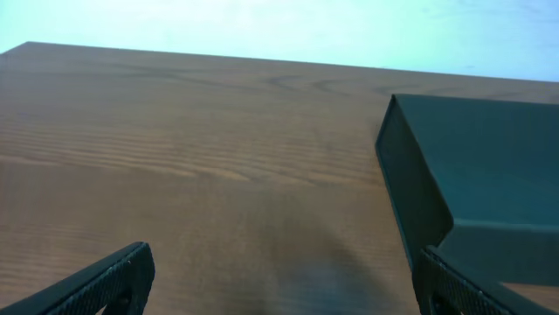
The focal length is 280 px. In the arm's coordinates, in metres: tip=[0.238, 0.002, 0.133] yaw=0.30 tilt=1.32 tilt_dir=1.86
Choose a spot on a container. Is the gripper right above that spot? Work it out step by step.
Container: at (489, 157)
Spot straight below the gripper: below the image
Gap right in the image ~ 0.189 m
Gap up in the image ~ 0.140 m
Image right, in the arm's axes = (cos(yaw), sin(yaw)) = (cos(0.30), sin(0.30)) = (0.955, 0.296)
Image up, in the arm's axes = (-sin(yaw), cos(yaw)) = (-0.296, 0.955)
Move = gap right * image right + gap up * image up = 0.189 * (0.955, 0.296) + 0.140 * (-0.296, 0.955) = (0.139, 0.190) m
Goal = tip + move = (0.238, 0.002) + (0.139, 0.190) = (0.377, 0.192) m
Length of the move = sqrt(0.139**2 + 0.190**2) = 0.235 m
Lined up (within 0.02 m)? 0.235 >= 0.02, so no
